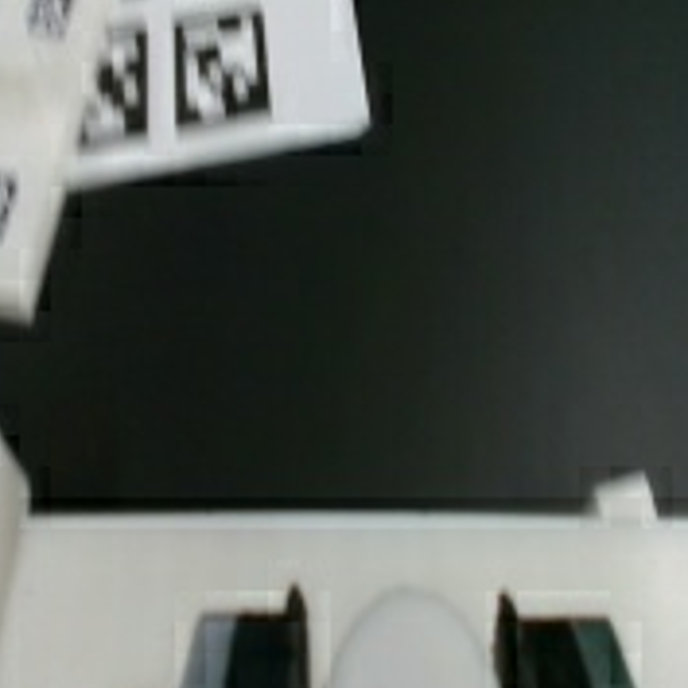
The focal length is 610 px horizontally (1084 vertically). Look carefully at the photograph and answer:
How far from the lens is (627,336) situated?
28.0 cm

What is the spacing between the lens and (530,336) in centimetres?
27.9

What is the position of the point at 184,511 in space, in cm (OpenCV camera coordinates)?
(-6.5, 3.8, 25.3)

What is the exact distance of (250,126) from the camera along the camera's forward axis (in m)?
0.32

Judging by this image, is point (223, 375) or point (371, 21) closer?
point (223, 375)

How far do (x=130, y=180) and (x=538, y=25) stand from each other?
0.732 ft

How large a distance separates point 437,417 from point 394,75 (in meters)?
0.12

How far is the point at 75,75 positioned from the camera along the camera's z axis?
1.014ft

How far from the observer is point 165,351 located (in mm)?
276

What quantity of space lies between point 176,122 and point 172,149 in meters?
0.01

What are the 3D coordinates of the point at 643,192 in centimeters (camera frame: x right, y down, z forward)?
(15.1, -4.3, 30.5)

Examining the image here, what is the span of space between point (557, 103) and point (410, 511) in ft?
0.52

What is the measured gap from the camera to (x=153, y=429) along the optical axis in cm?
26.4

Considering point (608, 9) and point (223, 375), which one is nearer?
point (223, 375)

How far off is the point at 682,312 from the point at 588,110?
78 mm

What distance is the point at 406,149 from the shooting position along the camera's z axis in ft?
1.02

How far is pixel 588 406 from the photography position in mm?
269

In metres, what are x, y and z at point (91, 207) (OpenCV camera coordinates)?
(-0.120, -0.037, 0.298)

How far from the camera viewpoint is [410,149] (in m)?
0.31

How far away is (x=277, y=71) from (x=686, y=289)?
0.21 m

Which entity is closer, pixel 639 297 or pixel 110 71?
pixel 639 297
